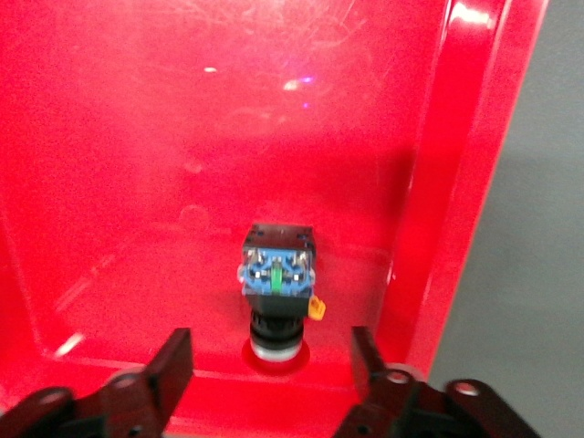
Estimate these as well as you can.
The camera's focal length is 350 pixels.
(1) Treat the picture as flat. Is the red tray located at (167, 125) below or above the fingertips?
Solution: above
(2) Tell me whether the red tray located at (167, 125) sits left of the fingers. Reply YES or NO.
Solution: YES
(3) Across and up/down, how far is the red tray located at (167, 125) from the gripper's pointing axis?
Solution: left: 0.051 m; up: 0.108 m
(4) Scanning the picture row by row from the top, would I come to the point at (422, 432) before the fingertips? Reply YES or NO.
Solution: NO
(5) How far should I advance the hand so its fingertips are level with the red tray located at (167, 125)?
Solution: ~0.015 m
